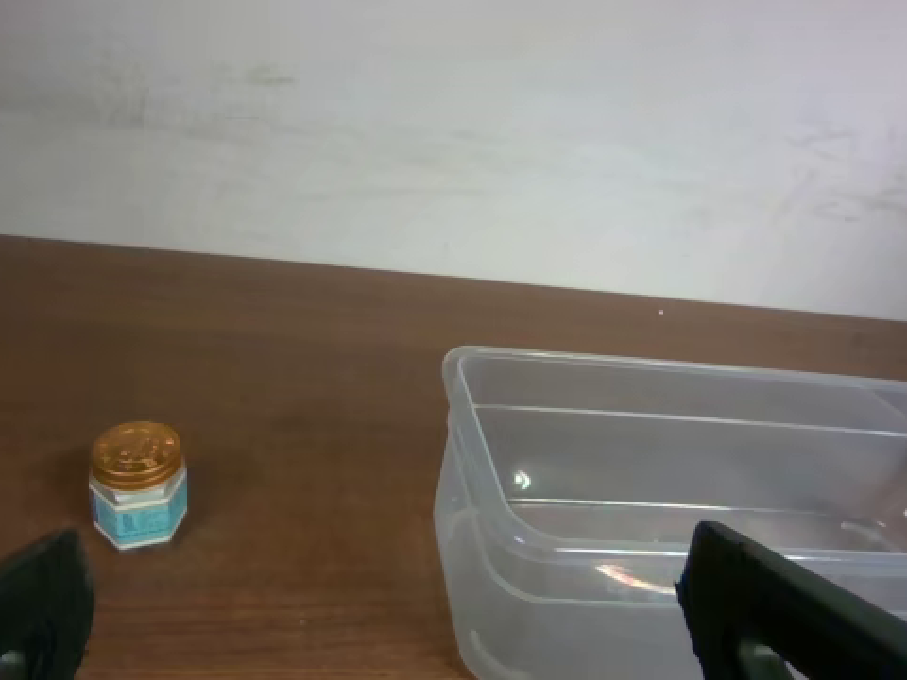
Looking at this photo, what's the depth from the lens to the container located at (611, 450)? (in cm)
approximately 35.2 centimetres

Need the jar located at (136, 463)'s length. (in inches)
approximately 2.3 inches

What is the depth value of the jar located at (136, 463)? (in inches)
approximately 10.9 inches

